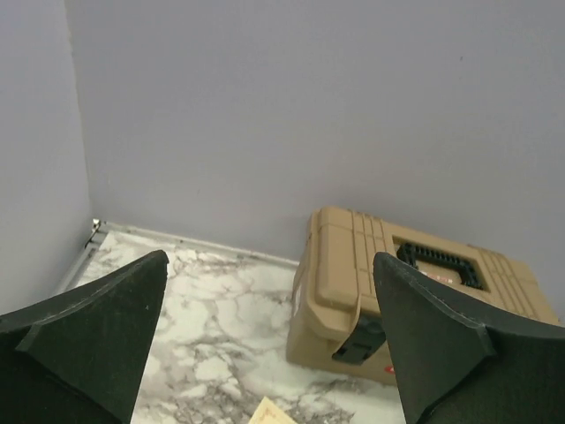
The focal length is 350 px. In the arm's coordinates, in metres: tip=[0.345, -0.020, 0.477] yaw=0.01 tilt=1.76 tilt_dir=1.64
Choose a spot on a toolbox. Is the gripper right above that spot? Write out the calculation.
Toolbox: at (336, 335)
Where the gripper would land: below the picture
Offset right in the picture ≈ 0.168 m
Offset up in the picture ≈ 0.168 m
Picture right, in the arm's axes = (cos(yaw), sin(yaw)) = (cos(0.01), sin(0.01)) = (1.000, 0.010)
Picture up, in the arm's axes = (-sin(yaw), cos(yaw)) = (-0.010, 1.000)
Move = offset right · picture right + offset up · picture up = 0.168 · (1.000, 0.010) + 0.168 · (-0.010, 1.000) = (0.166, 0.170) m
New position = tip + move = (0.345, -0.020) + (0.166, 0.170) = (0.511, 0.150) m
Distance to move = √(0.166² + 0.170²) = 0.238 m
Lined up (within 0.02 m)? 0.238 ≥ 0.02, so no
